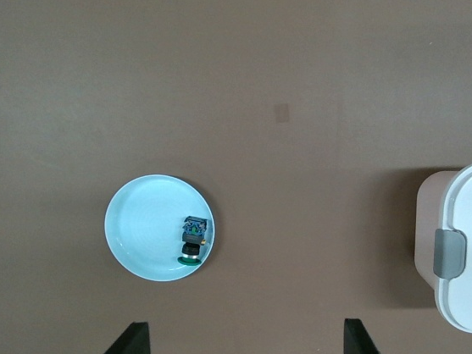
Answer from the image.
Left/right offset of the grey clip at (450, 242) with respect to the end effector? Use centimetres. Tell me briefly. From here, 24.1cm right.
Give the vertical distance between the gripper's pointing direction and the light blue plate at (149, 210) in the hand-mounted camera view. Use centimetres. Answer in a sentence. The light blue plate at (149, 210) is 1.2cm up.
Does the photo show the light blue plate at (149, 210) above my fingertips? Yes.
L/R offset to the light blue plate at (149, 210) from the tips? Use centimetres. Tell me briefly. Around 19.7cm left.
